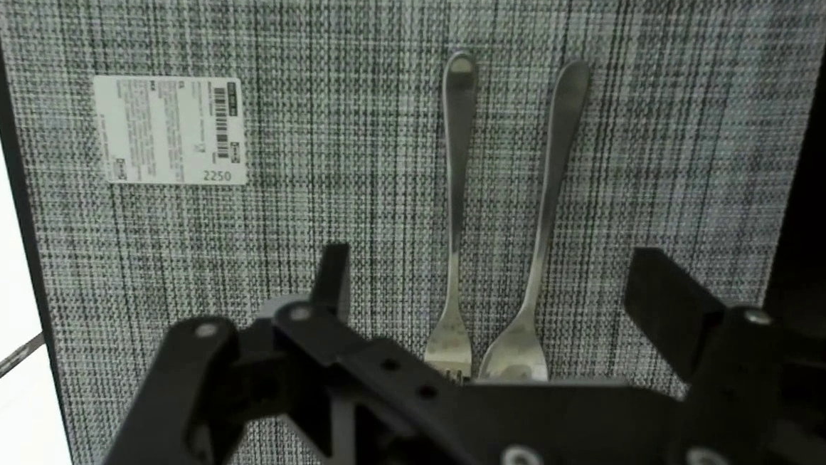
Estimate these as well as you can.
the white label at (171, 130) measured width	0.061 m
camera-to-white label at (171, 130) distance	0.219 m
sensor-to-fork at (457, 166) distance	0.220 m
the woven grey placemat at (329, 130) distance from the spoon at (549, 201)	0.098 m
